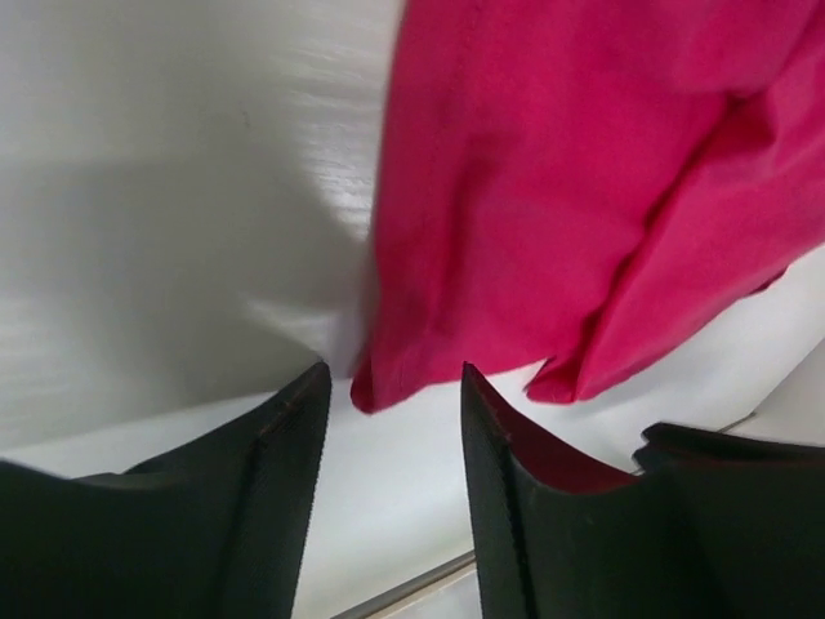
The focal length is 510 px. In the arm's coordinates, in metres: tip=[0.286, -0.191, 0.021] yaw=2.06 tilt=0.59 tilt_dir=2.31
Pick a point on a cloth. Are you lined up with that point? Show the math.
Cloth: at (602, 167)
Spot straight below the gripper: (381, 358)
Offset right in the picture ≈ 0.078 m
Offset up in the picture ≈ 0.042 m
Picture right, in the arm's axes = (cos(yaw), sin(yaw)) = (cos(2.06), sin(2.06)) = (-0.470, 0.883)
Picture up, in the arm's axes = (-sin(yaw), cos(yaw)) = (-0.883, -0.470)
Move = offset right × picture right + offset up × picture up = 0.078 × (-0.470, 0.883) + 0.042 × (-0.883, -0.470) = (-0.074, 0.049) m
New position = tip + move = (0.286, -0.191) + (-0.074, 0.049) = (0.212, -0.142) m
Length of the move = √((-0.074)² + 0.049²) = 0.089 m
Lined up (within 0.02 m)? 0.089 ≥ 0.02, so no
